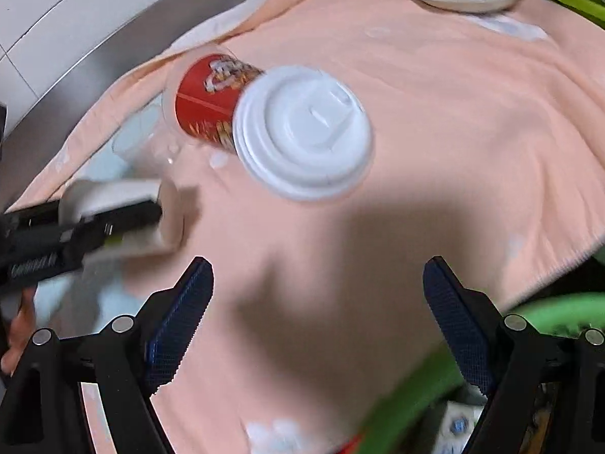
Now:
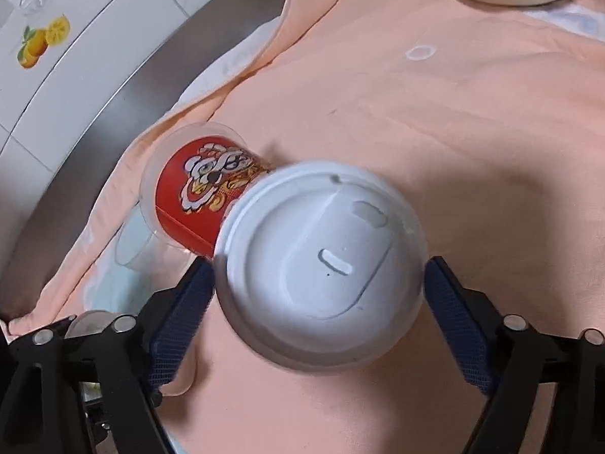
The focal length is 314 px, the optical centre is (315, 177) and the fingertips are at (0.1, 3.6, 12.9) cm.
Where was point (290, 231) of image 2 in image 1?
[293, 95]
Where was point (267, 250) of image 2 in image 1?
[278, 103]
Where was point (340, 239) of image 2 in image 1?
[322, 105]
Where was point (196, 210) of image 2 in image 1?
[219, 90]
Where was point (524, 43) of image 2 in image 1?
[459, 33]
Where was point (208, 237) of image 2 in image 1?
[228, 106]
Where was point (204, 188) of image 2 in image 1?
[227, 77]
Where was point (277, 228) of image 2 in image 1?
[284, 93]
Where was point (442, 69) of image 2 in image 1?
[393, 42]
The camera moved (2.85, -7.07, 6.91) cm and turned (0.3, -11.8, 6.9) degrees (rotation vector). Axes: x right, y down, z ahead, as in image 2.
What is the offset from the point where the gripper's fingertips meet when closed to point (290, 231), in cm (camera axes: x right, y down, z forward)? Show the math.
In image 1: (293, 95)
Lens distortion: small
Corrected for the turn = (293, 95) rotated by (-0.3, 11.8, -6.9) degrees = (348, 96)
Disparity in y = 96 - 231 = -135 px
Pixels from centre = 96 - 177 = -81 px
Depth = (focal length * move down - pixels from centre * move ahead) / disparity = (314 * (-7.07) - (-81) * 6.91) / (-135) = (-2219.98 - (-559.71)) / (-135) = -1660.27 / (-135) = 12.3 cm
Right of the camera = (x - centre x) * depth / focal length = (290 - 315) * 12.3 / 314 = -1.0 cm
Down from the camera = (y - centre y) * depth / focal length = (231 - 177) * 12.3 / 314 = 2.1 cm
Offset = (right, down, depth) - fingertips = (-1.0, 2.1, 12.3) - (0.1, 3.6, 12.9) = (-1.1, -1.5, -0.6) cm
Is that point where the fingertips would close? maybe
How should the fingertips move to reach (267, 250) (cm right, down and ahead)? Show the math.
In image 1: (278, 103)
Lens distortion: small
Corrected for the turn = (278, 103) rotated by (-0.3, 11.8, -6.9) degrees = (334, 106)
Disparity in y = 106 - 250 = -144 px
Pixels from centre = 106 - 177 = -71 px
Depth = (focal length * move down - pixels from centre * move ahead) / disparity = (314 * (-7.07) - (-71) * 6.91) / (-144) = (-2219.98 - (-490.61)) / (-144) = -1729.37 / (-144) = 12.0 cm
Right of the camera = (x - centre x) * depth / focal length = (267 - 315) * 12.0 / 314 = -1.8 cm
Down from the camera = (y - centre y) * depth / focal length = (250 - 177) * 12.0 / 314 = 2.8 cm
Offset = (right, down, depth) - fingertips = (-1.8, 2.8, 12.0) - (0.1, 3.6, 12.9) = (-1.9, -0.8, -0.9) cm
Is that point where the fingertips would close? maybe
